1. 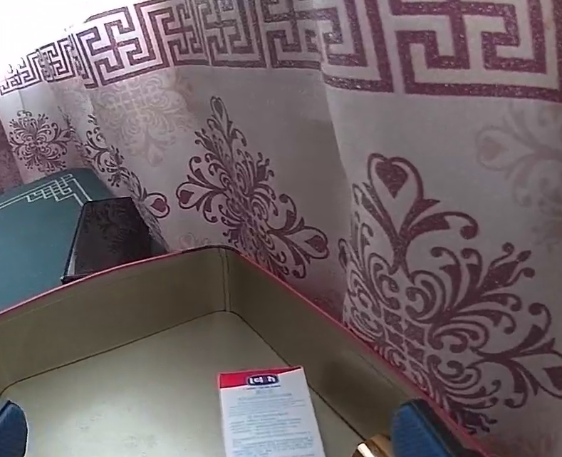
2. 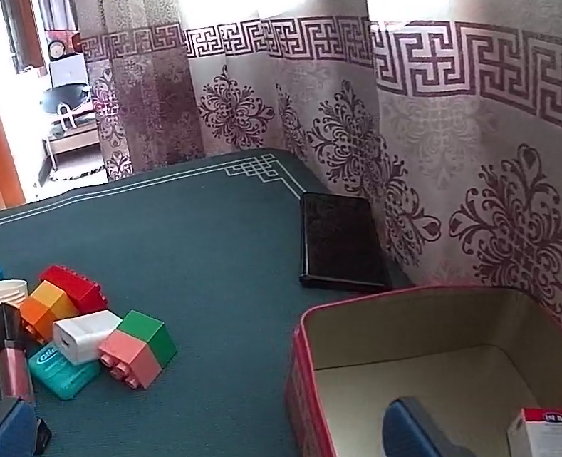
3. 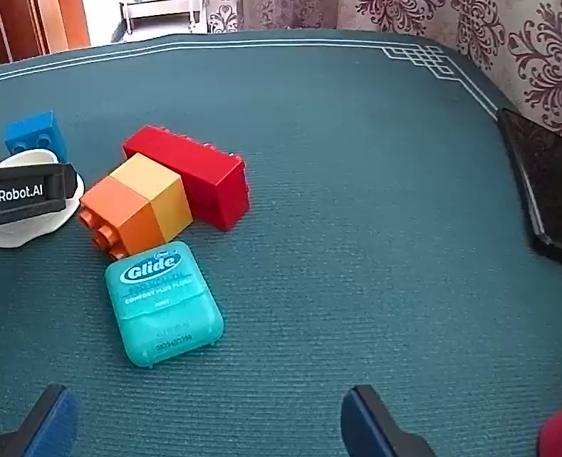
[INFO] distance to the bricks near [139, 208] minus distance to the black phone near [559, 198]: -6.1 centimetres.
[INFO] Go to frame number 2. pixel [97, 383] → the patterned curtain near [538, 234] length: 31.6 centimetres.
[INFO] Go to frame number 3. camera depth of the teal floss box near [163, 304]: 16.3 centimetres.
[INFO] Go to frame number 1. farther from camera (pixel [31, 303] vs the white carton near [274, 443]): Pixel [31, 303].
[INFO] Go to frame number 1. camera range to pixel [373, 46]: 12.1 centimetres.
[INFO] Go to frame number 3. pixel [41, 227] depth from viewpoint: 20.0 centimetres.
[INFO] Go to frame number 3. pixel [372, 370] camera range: 16.2 centimetres.
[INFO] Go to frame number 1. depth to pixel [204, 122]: 27.9 centimetres.
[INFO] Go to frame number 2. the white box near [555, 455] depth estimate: 18.6 centimetres.
